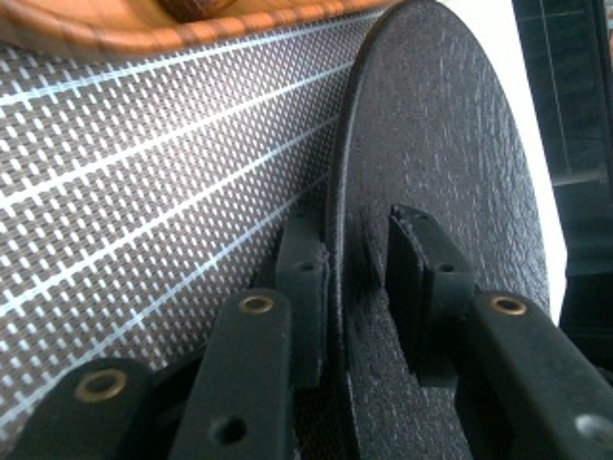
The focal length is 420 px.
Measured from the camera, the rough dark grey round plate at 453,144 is 16.5 cm away.
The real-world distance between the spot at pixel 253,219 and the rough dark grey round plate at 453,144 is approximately 10.4 cm.
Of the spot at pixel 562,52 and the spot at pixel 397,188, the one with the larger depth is the spot at pixel 562,52.
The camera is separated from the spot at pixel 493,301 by 6.8 cm.
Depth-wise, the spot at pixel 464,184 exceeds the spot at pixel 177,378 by 11.1 cm.
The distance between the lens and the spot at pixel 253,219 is 9.6 cm.
